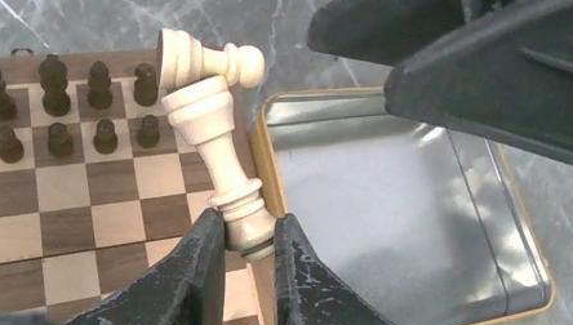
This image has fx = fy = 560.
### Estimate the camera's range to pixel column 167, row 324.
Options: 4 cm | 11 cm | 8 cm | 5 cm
8 cm

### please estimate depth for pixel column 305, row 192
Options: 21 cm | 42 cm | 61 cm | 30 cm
42 cm

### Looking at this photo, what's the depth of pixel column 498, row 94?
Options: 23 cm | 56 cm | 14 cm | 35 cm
14 cm

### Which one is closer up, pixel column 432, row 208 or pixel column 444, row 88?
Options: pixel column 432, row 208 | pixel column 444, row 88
pixel column 444, row 88

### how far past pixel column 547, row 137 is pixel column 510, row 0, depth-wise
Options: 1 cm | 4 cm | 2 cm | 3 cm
4 cm

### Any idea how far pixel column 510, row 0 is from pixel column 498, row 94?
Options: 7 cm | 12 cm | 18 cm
7 cm

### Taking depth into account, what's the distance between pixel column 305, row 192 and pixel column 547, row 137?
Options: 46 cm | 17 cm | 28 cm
28 cm

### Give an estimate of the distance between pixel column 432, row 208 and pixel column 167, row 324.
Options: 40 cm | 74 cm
40 cm

